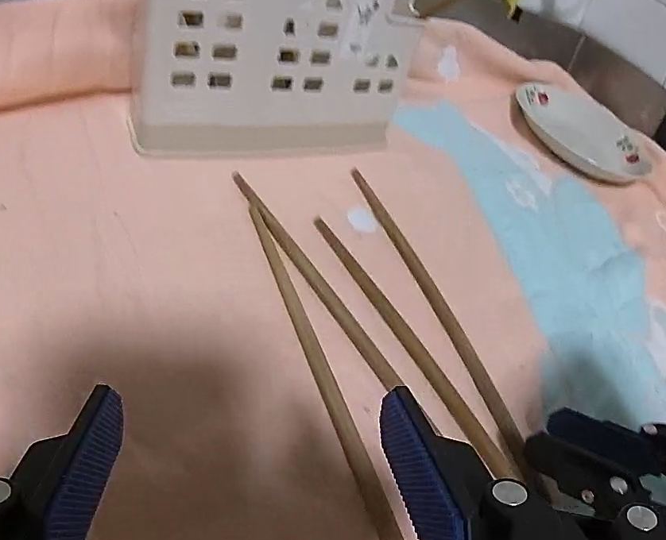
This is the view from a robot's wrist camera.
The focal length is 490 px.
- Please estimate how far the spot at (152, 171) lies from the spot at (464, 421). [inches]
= 8.7
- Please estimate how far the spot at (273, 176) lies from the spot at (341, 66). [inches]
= 3.3
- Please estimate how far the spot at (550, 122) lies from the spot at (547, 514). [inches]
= 21.7
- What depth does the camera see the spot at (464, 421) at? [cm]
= 21.2
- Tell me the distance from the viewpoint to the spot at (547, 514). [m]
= 0.072
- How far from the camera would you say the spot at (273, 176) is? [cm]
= 30.5
